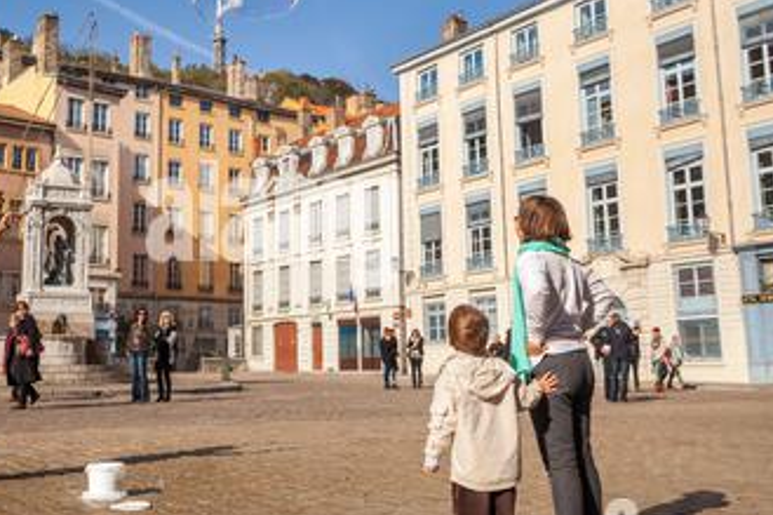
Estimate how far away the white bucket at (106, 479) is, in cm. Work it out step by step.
Endpoints: (81, 493), (125, 493)
Actual size ≈ 31.6 cm
Size in the image = 125 − 81 = 44 px
Focal length ≈ 840 px
Distance from the camera = focal length × actual size / size in the image = 840 × 31.6 / 44 = 603.3 cm
